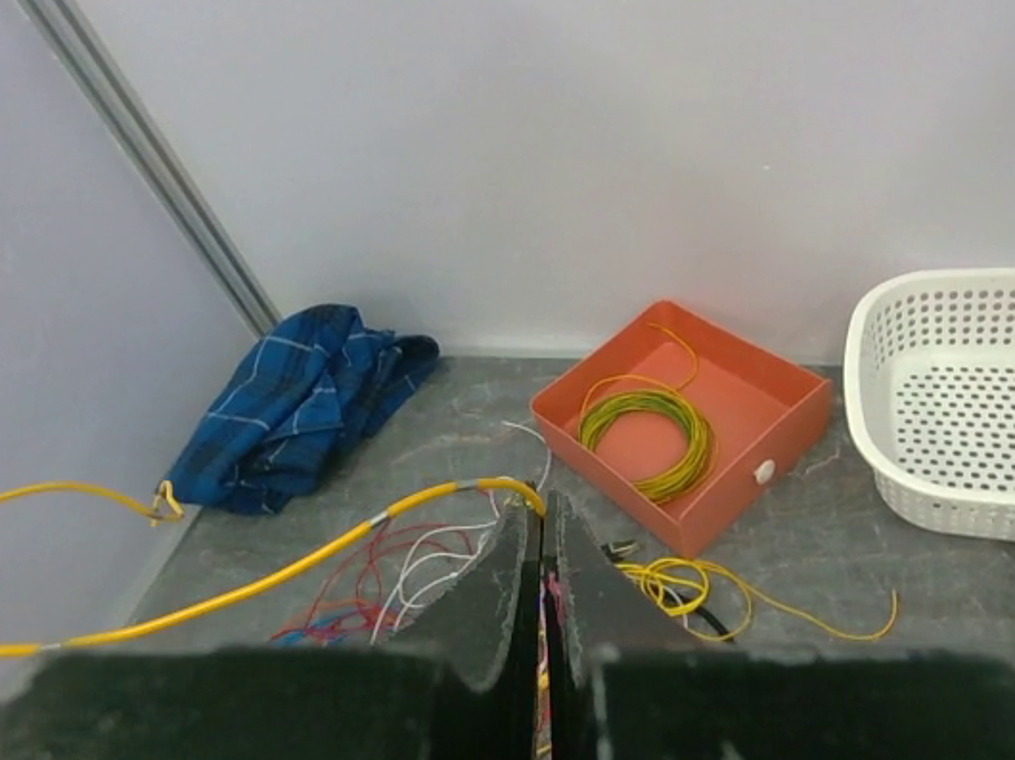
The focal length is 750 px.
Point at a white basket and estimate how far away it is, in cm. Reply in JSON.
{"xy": [1006, 389], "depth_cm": 64.4}
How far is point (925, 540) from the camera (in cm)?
57.5
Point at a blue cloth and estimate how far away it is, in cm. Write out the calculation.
Location: (324, 380)
Edge pixels: (205, 505), (371, 330)
Span in pixels = √((371 - 205)² + (505 - 330)²) = 241 px
Real span ≈ 23.7 cm
Depth = focal length × real span / span in pixels = 750 × 23.7 / 241 = 73.8 cm
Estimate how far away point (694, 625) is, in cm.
57.2
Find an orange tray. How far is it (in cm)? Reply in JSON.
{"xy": [738, 383], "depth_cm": 72.1}
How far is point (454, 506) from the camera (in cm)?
70.7
